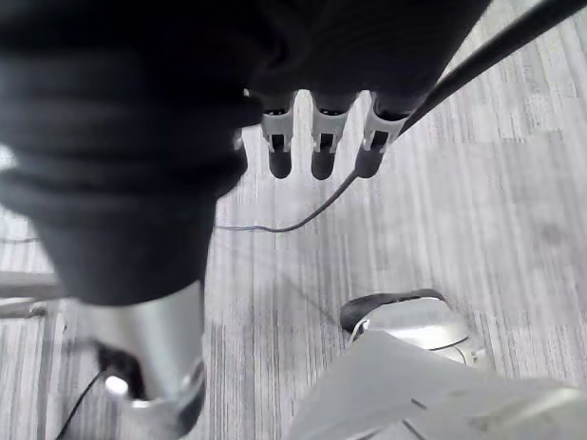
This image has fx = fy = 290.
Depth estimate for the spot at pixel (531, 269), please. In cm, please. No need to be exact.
46 centimetres

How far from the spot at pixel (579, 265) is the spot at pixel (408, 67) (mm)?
562 millimetres

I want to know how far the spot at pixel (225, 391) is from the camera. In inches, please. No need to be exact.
21 inches

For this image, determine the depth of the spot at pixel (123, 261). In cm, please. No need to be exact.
6 centimetres

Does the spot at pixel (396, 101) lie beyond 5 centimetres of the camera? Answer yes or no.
yes

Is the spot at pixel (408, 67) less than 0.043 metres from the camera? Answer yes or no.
no

